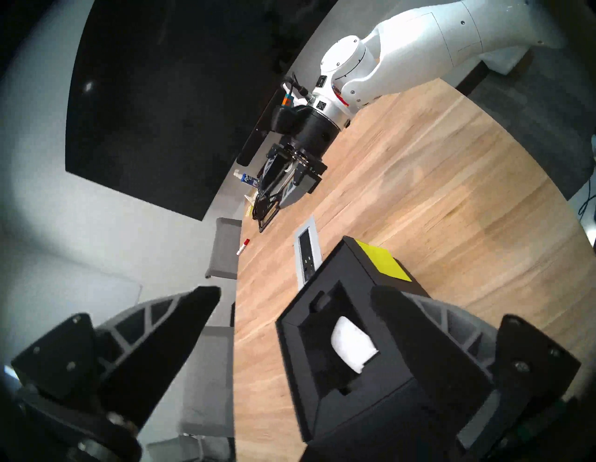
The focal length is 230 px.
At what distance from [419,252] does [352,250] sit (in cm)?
15.3

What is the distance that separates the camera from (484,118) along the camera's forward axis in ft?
1.179

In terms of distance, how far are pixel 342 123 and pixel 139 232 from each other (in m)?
2.016

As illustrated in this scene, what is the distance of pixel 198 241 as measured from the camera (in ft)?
6.425

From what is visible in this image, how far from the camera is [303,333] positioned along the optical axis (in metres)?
0.367

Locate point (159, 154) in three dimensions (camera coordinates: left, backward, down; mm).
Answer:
(757, -1176, -409)

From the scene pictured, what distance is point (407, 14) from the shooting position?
0.242 m

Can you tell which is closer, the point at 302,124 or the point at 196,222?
the point at 302,124

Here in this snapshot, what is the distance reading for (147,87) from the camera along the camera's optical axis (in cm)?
91.3

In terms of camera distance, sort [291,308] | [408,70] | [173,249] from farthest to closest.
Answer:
[173,249], [291,308], [408,70]

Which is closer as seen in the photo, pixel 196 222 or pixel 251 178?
pixel 251 178

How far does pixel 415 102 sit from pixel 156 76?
1066 mm

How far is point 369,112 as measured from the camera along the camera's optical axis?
679mm

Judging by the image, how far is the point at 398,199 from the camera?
483 millimetres

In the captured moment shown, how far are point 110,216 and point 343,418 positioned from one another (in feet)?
6.890

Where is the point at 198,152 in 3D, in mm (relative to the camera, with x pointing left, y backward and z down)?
(535, -1202, -418)

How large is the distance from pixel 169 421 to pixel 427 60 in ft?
9.285

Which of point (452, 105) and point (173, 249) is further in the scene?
point (173, 249)

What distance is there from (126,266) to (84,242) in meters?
0.474

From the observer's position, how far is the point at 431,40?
0.234 m

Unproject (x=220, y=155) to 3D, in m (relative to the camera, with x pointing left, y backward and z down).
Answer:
(0.422, -1.231, -0.407)

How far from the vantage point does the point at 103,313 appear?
6.378 feet

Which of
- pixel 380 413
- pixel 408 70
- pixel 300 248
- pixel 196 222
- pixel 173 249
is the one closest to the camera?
pixel 380 413
